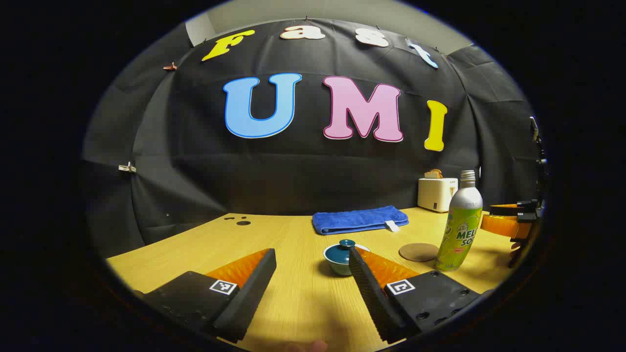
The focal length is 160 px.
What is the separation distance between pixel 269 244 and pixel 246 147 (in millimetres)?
415

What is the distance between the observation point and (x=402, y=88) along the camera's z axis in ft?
1.842

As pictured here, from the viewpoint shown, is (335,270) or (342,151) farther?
(342,151)

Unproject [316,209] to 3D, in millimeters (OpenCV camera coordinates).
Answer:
(16, 135, 632)

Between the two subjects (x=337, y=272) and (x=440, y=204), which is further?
(x=440, y=204)

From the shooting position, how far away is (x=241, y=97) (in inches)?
19.74

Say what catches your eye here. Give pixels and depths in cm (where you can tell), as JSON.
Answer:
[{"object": "small teacup", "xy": [340, 257], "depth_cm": 21.0}, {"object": "round brown coaster", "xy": [418, 252], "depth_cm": 23.9}, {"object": "white toaster", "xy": [436, 193], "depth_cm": 51.6}, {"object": "wooden table", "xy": [303, 298], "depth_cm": 15.6}, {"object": "folded blue towel", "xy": [359, 219], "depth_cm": 47.5}, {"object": "uncapped silver-and-green water bottle", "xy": [458, 225]}]

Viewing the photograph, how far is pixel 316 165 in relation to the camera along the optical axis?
0.596m

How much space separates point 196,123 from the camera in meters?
0.493

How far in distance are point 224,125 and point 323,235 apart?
22.80 inches

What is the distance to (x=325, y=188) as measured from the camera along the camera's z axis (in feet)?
2.019

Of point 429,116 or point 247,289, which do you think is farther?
point 429,116

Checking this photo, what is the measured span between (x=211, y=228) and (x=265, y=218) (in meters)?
0.226

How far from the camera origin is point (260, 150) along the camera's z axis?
564 mm

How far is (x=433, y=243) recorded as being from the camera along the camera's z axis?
263 mm

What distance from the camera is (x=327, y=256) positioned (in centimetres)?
21.9

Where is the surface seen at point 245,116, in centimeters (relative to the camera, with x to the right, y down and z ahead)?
(-25.7, -28.4, 52.0)

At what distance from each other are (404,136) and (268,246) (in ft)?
2.330
